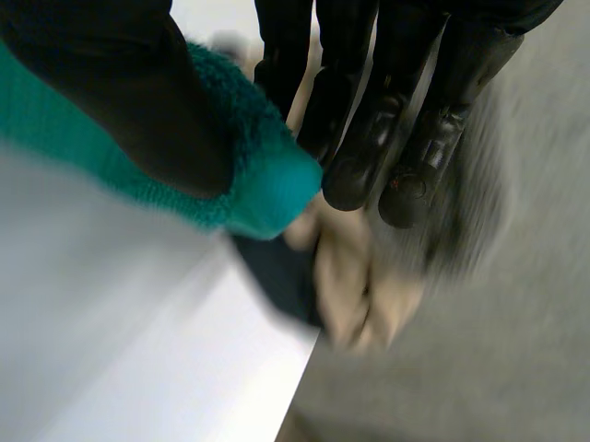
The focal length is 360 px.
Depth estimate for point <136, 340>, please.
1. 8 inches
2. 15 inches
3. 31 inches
1
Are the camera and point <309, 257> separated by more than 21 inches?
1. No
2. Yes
1
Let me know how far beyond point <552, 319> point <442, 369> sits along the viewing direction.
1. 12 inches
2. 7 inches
2
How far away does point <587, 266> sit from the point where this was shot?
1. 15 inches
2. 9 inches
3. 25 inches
3
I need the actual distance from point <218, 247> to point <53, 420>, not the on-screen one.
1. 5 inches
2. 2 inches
1
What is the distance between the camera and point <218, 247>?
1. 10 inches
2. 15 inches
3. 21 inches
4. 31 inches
1
